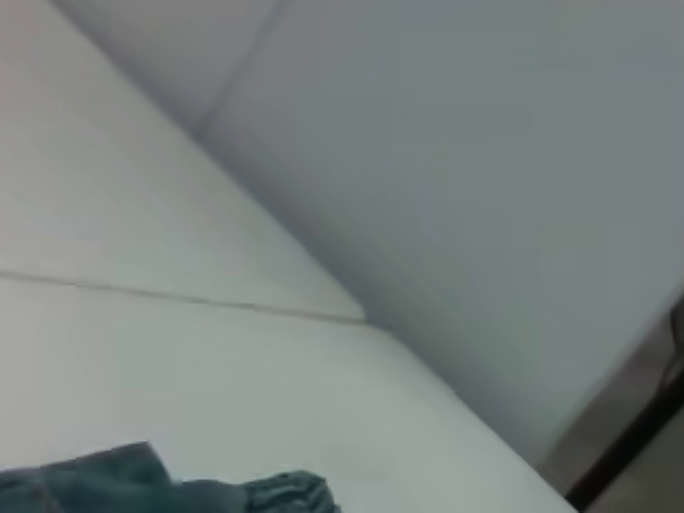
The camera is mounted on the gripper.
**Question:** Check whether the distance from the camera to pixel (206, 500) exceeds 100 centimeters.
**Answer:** No.

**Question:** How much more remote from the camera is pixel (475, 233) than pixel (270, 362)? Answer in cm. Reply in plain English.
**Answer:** The gap is 23.2 centimeters.

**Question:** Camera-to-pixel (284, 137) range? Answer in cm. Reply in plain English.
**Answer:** 106.3 centimeters from the camera.

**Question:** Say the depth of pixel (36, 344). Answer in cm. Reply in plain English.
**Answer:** Depth: 59.2 centimeters.

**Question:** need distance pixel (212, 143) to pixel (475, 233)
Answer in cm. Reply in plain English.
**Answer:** I'd say 23.7 centimeters.

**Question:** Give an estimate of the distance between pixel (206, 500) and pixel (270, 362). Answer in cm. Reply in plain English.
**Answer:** Close to 23.3 centimeters.

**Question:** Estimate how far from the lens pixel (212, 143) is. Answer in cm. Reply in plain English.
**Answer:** About 109.3 centimeters.

